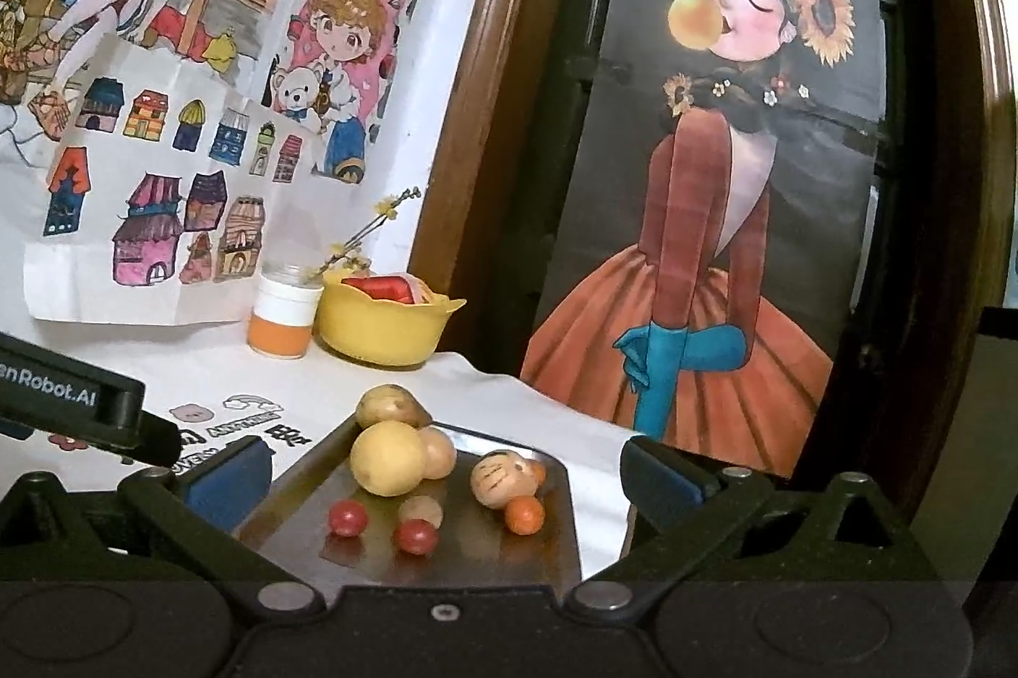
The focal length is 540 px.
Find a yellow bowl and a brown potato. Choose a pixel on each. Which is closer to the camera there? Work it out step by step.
Yellow bowl: pixel (377, 335), depth ≈ 67.9 cm
Brown potato: pixel (387, 402), depth ≈ 46.6 cm
Compare the depths: 46.6 < 67.9
Closer: brown potato
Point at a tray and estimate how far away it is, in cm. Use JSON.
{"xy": [296, 498], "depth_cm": 33.8}
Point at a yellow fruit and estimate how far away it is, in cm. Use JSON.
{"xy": [387, 457], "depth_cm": 37.0}
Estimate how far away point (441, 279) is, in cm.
85.9
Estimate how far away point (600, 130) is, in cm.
96.5
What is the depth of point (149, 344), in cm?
51.4
